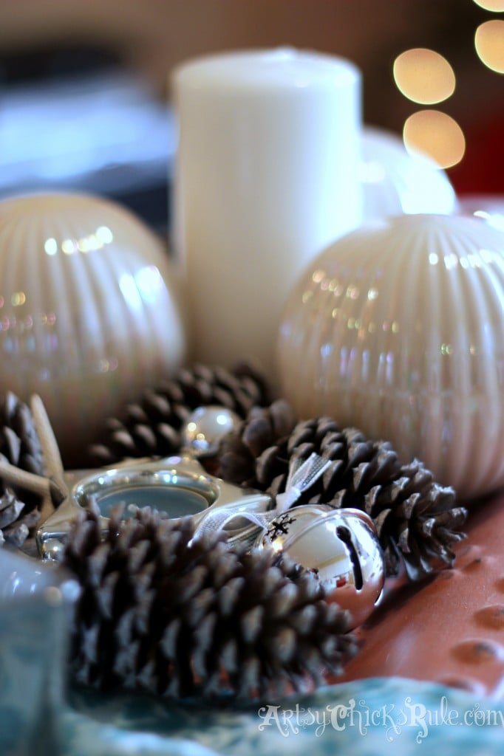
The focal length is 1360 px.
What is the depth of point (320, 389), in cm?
46.7
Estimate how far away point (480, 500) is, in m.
0.481
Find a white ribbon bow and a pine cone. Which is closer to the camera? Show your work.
White ribbon bow: at (284, 500), depth ≈ 41.3 cm
Pine cone: at (196, 613), depth ≈ 35.8 cm
Compare the depths: 35.8 < 41.3
Closer: pine cone
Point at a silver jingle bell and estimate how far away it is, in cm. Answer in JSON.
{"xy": [333, 553], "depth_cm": 38.7}
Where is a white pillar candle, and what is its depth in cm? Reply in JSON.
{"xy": [259, 187], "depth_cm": 53.1}
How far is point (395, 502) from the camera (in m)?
0.420
